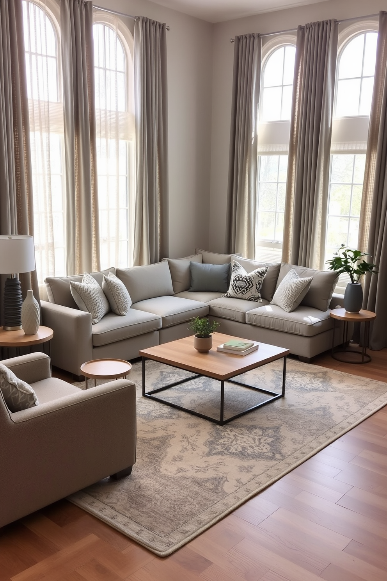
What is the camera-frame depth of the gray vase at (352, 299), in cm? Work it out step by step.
Edges: (354, 283), (352, 313)
Actual span across the line of sight ≈ 32.1 cm
Span in the image = √((354 − 352)² + (313 − 283)²) = 30 px
Focal length ≈ 530 px
Distance = focal length × actual span ÷ span in the image = 530 × 32.1 ÷ 30 = 567.1 cm
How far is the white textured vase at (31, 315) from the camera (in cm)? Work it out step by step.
Edges: (30, 289), (30, 335)
Actual span across the line of sight ≈ 39.6 cm
Span in the image = 335 − 289 = 46 px
Distance = focal length × actual span ÷ span in the image = 530 × 39.6 ÷ 46 = 456.3 cm
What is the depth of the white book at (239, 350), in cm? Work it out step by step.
Edges: (218, 346), (255, 350)
Actual span across the line of sight ≈ 33.2 cm
Span in the image = √((255 − 218)² + (350 − 346)²) = 37 px
Distance = focal length × actual span ÷ span in the image = 530 × 33.2 ÷ 37 = 475.6 cm
